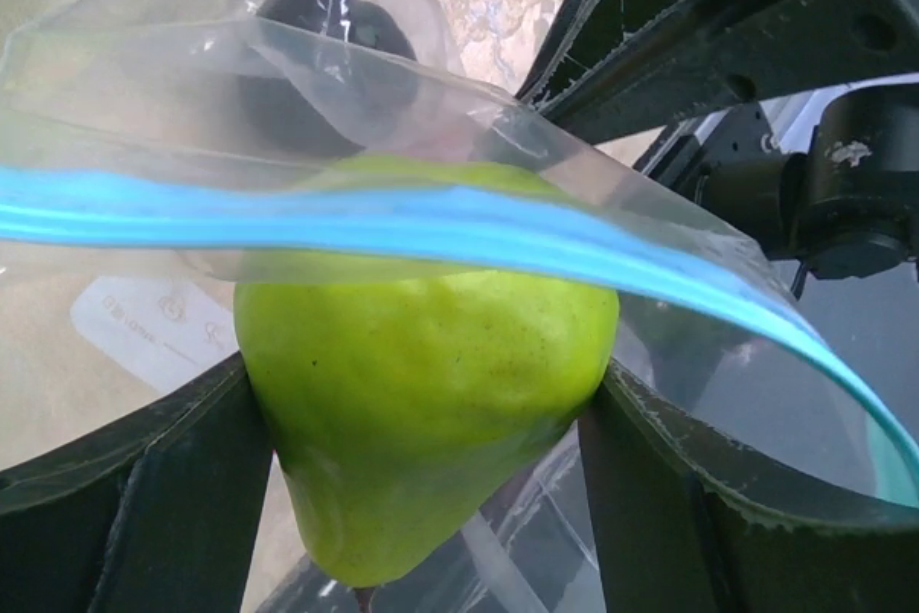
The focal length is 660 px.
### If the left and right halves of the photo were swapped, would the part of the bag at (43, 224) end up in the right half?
Yes

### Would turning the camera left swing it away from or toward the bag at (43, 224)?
Toward

